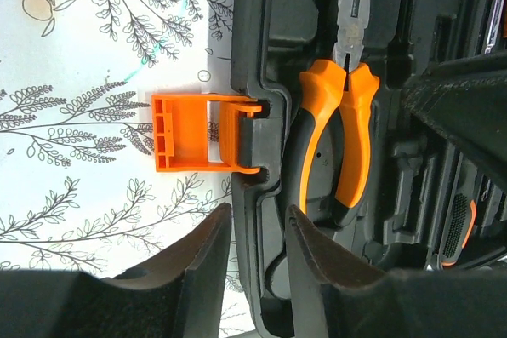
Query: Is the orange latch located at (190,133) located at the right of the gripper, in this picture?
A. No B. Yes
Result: A
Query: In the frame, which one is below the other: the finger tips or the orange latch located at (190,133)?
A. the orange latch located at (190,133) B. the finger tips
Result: B
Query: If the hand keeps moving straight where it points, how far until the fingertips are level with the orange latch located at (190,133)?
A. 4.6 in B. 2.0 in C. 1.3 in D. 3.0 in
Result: C
